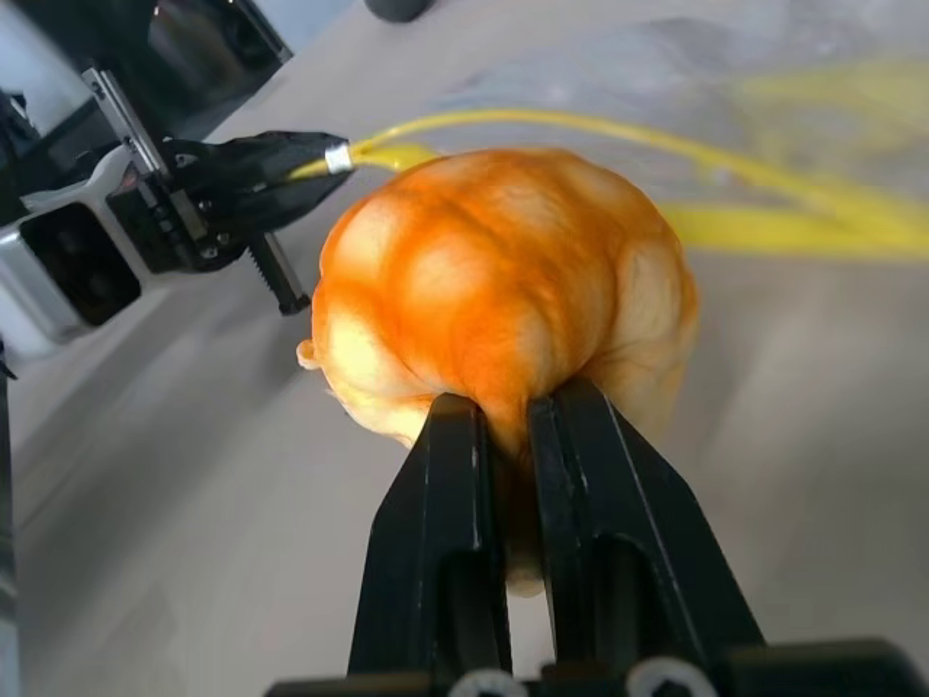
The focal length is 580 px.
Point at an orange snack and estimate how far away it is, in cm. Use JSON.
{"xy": [502, 289], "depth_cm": 7.7}
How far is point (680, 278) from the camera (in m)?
0.099
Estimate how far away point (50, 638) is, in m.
0.239
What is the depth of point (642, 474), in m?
0.066
